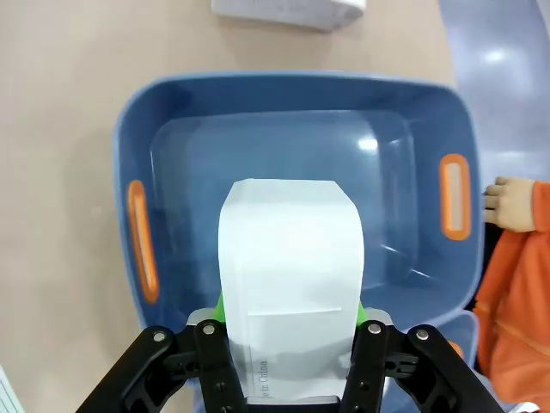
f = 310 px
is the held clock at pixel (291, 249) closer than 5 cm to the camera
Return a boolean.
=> False
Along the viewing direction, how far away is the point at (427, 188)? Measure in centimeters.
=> 29.5 cm.
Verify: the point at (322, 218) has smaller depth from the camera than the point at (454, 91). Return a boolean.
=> True
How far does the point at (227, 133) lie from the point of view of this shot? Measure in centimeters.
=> 26.2 cm.
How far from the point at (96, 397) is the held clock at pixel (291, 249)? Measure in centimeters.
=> 7.5 cm.
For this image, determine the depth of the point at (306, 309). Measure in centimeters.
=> 9.6 cm.
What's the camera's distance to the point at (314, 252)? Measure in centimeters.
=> 9.2 cm.
